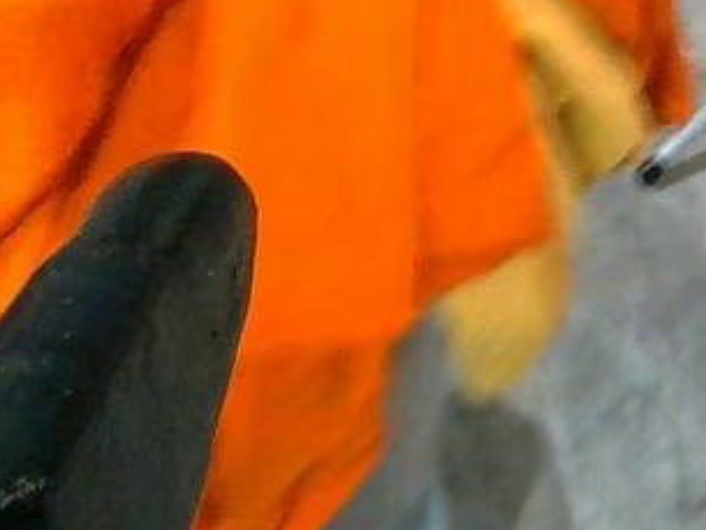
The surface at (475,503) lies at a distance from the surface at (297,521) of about 24 in.
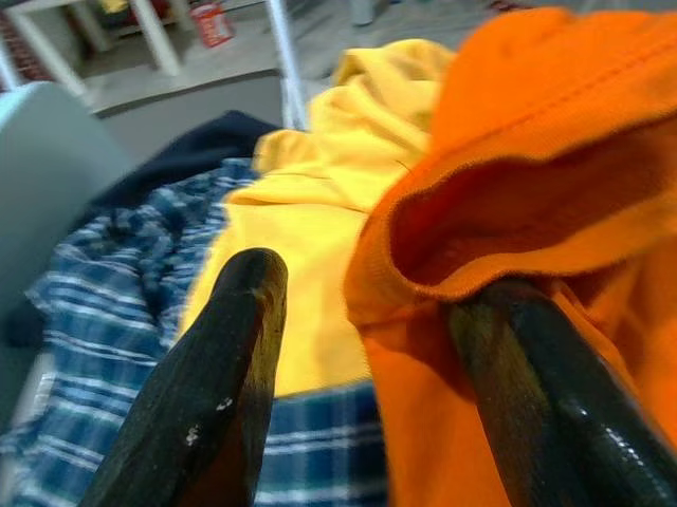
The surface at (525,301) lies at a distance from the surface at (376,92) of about 6 in.
